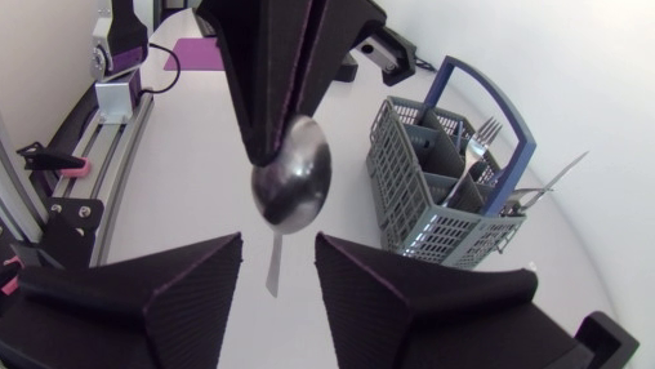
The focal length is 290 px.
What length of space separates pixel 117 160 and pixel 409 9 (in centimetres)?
126.2

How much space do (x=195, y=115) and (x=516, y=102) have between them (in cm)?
81.9

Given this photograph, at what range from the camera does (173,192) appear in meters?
0.34

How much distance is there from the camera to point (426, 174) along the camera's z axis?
318mm

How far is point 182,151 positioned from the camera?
0.40 meters

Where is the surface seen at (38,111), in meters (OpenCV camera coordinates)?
(-1.721, -0.412, 1.072)

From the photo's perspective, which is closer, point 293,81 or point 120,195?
point 293,81

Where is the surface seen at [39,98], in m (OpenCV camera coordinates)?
(-1.713, -0.493, 1.061)

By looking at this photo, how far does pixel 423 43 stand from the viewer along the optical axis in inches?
41.43

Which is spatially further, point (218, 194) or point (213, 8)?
point (218, 194)

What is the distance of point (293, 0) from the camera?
0.278 feet

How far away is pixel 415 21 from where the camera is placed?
3.520 feet

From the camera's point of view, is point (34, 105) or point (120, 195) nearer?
point (120, 195)

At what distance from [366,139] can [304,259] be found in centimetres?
28.7

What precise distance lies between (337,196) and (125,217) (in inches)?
11.07

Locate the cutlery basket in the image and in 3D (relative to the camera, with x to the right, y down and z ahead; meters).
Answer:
(448, 198), at (0.142, 0.017, 0.324)

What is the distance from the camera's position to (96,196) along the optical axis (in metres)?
0.26

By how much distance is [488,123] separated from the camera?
0.30m
